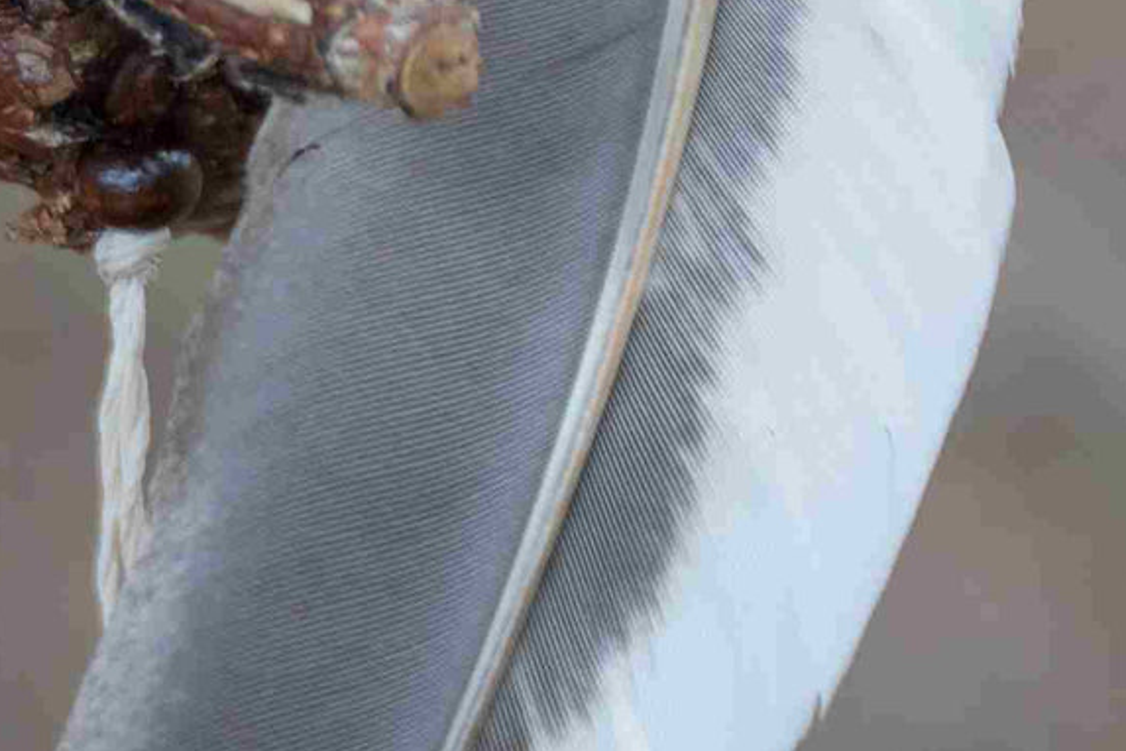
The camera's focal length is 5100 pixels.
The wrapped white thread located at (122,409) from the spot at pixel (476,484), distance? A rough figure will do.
0.03 m

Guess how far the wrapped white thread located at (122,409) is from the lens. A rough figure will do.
0.30 m

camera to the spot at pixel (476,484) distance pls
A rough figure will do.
0.28 m

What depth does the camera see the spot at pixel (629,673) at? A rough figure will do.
0.27 m

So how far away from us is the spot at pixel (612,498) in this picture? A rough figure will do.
0.27 m

